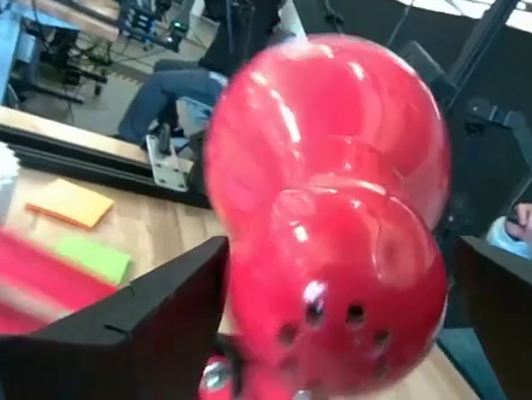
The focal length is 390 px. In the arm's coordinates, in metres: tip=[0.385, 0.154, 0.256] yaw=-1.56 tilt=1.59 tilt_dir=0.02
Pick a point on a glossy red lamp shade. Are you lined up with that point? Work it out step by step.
Glossy red lamp shade: at (328, 168)
Spot straight below the gripper: (347, 253)
Offset right in the picture ≈ -0.015 m
Offset up in the picture ≈ 0.008 m
Picture right, in the arm's axes = (cos(yaw), sin(yaw)) = (cos(-1.56), sin(-1.56)) = (0.011, -1.000)
Picture up, in the arm's axes = (-sin(yaw), cos(yaw)) = (1.000, 0.011)
Move = offset right × picture right + offset up × picture up = -0.015 × (0.011, -1.000) + 0.008 × (1.000, 0.011) = (0.008, 0.015) m
Goal = tip + move = (0.385, 0.154) + (0.008, 0.015) = (0.393, 0.169) m
Distance to move = √(0.008² + 0.015²) = 0.017 m
Lined up (within 0.02 m)? 0.017 < 0.02, so yes
